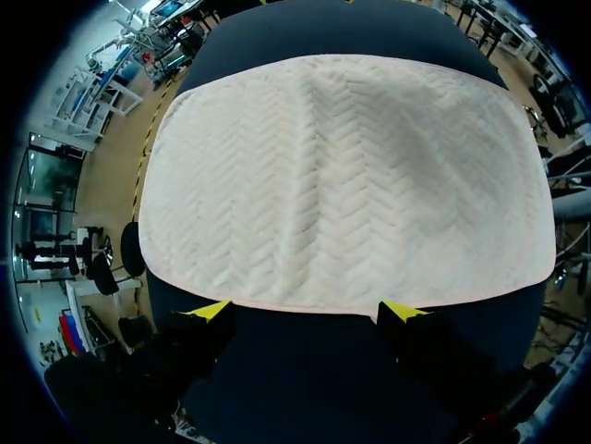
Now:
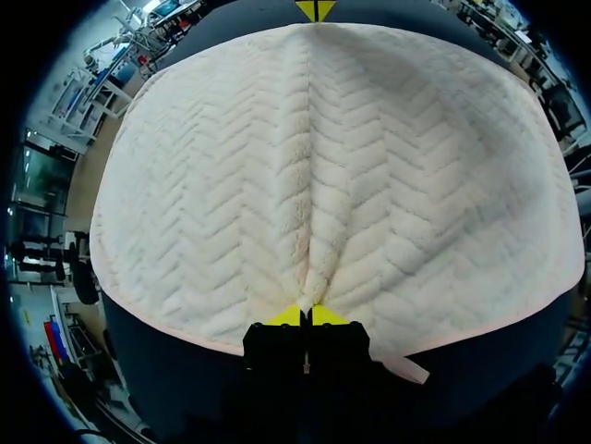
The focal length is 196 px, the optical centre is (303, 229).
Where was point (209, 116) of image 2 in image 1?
[243, 148]
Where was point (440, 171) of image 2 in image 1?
[400, 194]
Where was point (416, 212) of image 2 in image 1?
[378, 221]
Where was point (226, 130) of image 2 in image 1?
[258, 163]
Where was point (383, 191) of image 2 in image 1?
[358, 209]
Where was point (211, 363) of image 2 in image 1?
[247, 319]
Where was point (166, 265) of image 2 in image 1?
[218, 253]
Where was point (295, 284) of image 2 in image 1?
[305, 262]
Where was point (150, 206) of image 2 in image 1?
[201, 212]
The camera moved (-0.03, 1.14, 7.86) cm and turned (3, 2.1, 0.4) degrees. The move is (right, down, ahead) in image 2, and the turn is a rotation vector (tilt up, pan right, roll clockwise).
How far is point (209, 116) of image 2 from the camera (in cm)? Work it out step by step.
Match in image 1: (243, 148)
Lens distortion: too large to triangulate
Depth by eye ≈ 12.6 cm
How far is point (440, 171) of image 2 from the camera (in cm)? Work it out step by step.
Match in image 1: (400, 194)
Lens distortion: too large to triangulate
Depth by eye ≈ 9.9 cm
